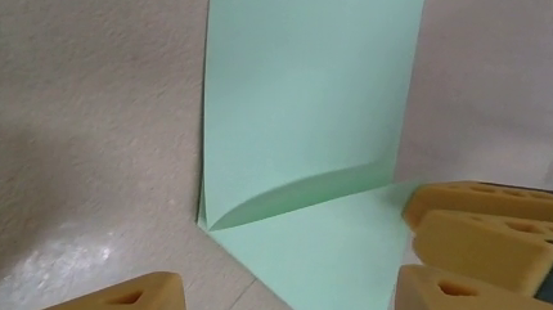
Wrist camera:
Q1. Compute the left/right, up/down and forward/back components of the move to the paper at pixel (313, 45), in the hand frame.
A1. right: 0.8 cm, up: 2.4 cm and forward: 6.9 cm

